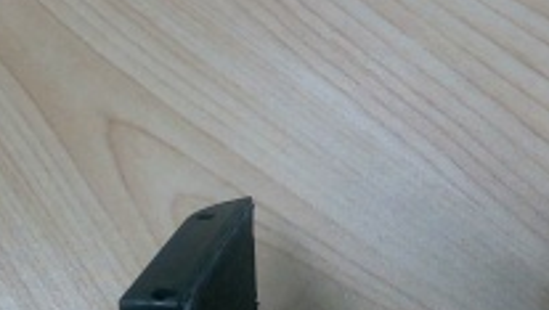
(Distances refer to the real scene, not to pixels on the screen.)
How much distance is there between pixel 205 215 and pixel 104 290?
1.78 inches

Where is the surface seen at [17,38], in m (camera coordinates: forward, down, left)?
(0.181, -0.033, 0.073)

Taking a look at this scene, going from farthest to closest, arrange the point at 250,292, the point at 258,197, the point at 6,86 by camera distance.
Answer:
the point at 6,86
the point at 258,197
the point at 250,292

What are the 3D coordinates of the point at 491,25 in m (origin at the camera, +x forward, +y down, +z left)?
(0.149, -0.034, -0.057)

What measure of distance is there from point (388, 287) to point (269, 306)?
24mm

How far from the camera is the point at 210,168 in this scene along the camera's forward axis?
0.139 m

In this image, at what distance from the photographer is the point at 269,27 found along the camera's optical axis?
0.538 feet

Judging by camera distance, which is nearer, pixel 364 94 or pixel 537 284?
pixel 537 284

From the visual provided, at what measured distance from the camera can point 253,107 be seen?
148 millimetres

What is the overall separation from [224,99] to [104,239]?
0.045 meters

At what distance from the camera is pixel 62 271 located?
0.427ft

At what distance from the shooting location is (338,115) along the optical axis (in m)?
0.141

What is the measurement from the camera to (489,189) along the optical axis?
0.120m

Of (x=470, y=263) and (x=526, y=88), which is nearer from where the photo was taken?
(x=470, y=263)

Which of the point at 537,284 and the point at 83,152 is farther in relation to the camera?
the point at 83,152

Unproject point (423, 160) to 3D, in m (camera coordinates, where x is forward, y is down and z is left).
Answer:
(0.128, 0.001, -0.034)

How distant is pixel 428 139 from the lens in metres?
0.131

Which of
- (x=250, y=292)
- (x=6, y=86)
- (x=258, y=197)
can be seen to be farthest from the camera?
(x=6, y=86)

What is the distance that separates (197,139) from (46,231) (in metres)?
0.040

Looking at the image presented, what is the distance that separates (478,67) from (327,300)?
0.071m

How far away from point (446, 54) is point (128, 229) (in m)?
0.088

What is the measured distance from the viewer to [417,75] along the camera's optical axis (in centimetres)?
14.3

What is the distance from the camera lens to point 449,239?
0.378 ft
